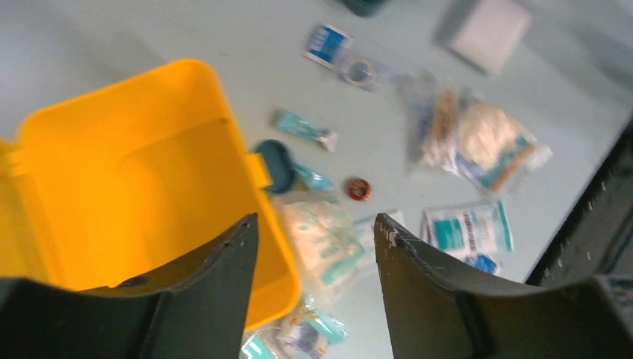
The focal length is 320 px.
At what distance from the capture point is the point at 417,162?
39.0cm

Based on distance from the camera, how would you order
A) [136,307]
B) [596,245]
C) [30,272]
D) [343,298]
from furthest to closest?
[596,245] → [343,298] → [30,272] → [136,307]

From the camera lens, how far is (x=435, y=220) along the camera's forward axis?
1.243ft

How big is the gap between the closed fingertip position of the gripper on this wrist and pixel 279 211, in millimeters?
187

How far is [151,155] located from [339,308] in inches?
10.88

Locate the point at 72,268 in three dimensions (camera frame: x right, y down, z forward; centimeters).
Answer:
(-18.5, 6.6, 23.8)

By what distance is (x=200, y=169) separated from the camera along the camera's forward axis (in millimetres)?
369

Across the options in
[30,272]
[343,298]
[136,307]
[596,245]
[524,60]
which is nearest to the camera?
[136,307]

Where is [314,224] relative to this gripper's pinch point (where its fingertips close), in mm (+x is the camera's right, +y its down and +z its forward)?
(-3, 28, 197)

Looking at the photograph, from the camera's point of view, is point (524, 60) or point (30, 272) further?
point (524, 60)

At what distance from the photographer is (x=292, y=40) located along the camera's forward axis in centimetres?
40.0

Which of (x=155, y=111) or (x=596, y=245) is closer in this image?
(x=155, y=111)

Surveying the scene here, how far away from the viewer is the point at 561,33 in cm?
42.9

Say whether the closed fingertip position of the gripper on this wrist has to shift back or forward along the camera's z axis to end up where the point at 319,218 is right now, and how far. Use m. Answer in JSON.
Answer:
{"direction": "forward", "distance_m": 0.208}

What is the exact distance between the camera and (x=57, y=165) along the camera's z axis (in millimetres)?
266

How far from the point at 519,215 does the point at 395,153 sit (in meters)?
0.170

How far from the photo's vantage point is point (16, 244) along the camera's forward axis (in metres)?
0.272

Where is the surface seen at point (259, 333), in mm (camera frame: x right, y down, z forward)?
(-63, 162, 338)

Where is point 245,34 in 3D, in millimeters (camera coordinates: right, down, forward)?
(-90, -181, 397)

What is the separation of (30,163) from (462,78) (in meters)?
0.452

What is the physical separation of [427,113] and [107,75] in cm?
38.9

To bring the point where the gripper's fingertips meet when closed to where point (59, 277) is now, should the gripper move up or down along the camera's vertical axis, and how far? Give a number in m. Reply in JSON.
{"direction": "down", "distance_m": 0.052}

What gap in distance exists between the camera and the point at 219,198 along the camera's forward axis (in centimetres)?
36.6

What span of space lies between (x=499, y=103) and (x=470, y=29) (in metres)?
0.100

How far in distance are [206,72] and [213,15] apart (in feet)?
0.591

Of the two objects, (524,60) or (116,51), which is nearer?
(116,51)

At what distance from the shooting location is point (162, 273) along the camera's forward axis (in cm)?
8.1
